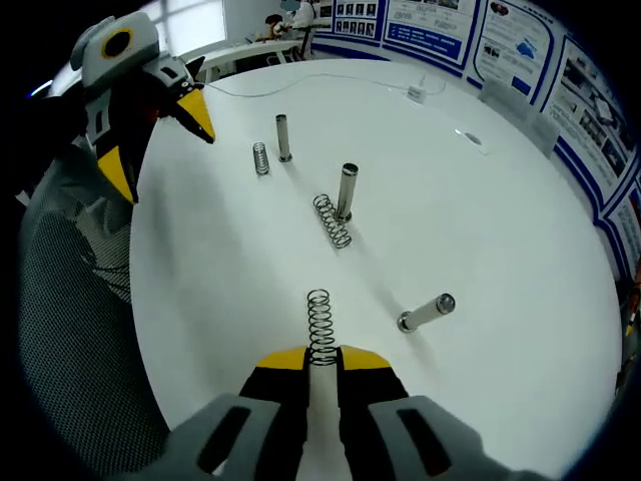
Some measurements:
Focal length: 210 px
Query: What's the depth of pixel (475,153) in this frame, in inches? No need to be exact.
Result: 11
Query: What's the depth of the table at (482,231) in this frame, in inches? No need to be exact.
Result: 8
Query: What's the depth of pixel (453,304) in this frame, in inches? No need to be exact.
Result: 4
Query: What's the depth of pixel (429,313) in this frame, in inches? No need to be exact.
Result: 4
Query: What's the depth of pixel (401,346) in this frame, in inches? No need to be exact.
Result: 5
